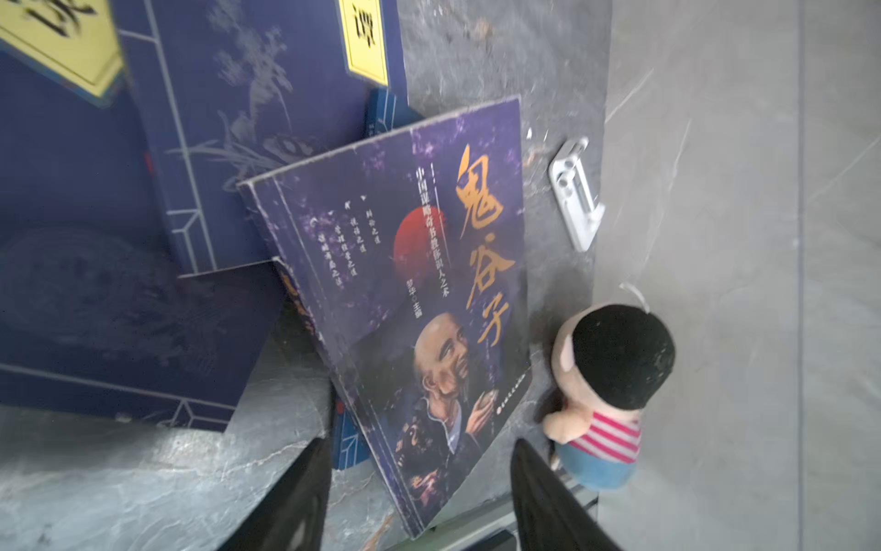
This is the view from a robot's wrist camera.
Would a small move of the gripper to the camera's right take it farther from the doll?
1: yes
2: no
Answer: 2
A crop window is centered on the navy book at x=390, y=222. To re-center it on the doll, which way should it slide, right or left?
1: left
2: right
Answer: 2
